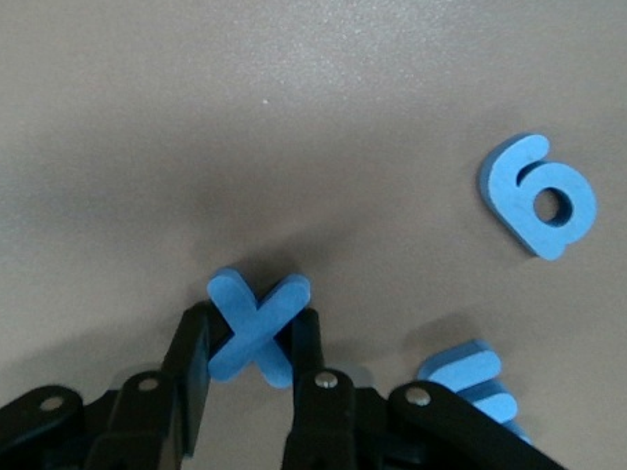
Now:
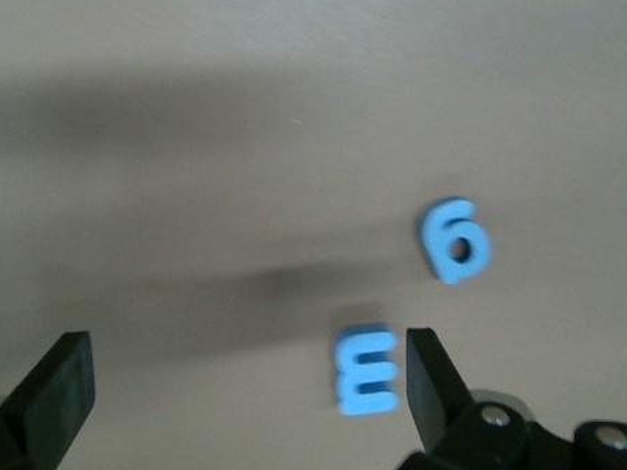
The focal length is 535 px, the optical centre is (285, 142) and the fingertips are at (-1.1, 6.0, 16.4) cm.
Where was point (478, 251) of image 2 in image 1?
[578, 201]
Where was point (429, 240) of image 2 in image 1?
[503, 205]
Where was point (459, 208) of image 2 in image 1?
[531, 149]
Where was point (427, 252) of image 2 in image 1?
[508, 223]
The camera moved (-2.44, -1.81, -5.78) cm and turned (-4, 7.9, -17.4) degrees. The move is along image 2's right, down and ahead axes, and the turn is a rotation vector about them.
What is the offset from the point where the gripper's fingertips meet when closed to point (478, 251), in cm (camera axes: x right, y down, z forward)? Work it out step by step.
Same point in image 1: (578, 201)
Lens distortion: small
With the camera's turn undone = (578, 201) rotated by (4, -7.9, 17.4) degrees = (464, 230)
Parallax in y = 230 - 251 = -21 px
Pixels from centre = 230 - 142 = 88 px
Depth = (focal length * move down - pixels from centre * move ahead) / parallax = (535 * (-1.81) - 88 * (-5.78)) / (-21) = (-968.35 - (-508.64)) / (-21) = -459.71 / (-21) = 21.9 cm
Right of the camera = (x - centre x) * depth / focal length = (478 - 285) * 21.9 / 535 = 7.9 cm
Down from the camera = (y - centre y) * depth / focal length = (251 - 142) * 21.9 / 535 = 4.5 cm
Offset = (right, down, depth) - fingertips = (7.9, 4.5, 21.9) - (-1.1, 6.0, 16.4) = (9.0, -1.5, 5.5) cm
Between the fingers? no
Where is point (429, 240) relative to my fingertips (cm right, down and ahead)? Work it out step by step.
Same point in image 1: (503, 205)
Lens distortion: small
With the camera's turn undone = (503, 205) rotated by (4, -7.9, 17.4) degrees = (399, 214)
Parallax in x = 399 - 429 = -30 px
Pixels from centre = 399 - 285 = 114 px
Depth = (focal length * move right - pixels from centre * move ahead) / parallax = (535 * (-2.44) - 114 * (-5.78)) / (-30) = (-1305.4 - (-658.92)) / (-30) = -646.48 / (-30) = 21.5 cm
Right of the camera = (x - centre x) * depth / focal length = (429 - 285) * 21.5 / 535 = 5.8 cm
Down from the camera = (y - centre y) * depth / focal length = (240 - 142) * 21.5 / 535 = 3.9 cm
Offset = (right, down, depth) - fingertips = (5.8, 3.9, 21.5) - (-1.1, 6.0, 16.4) = (6.9, -2.1, 5.1) cm
Between the fingers? no
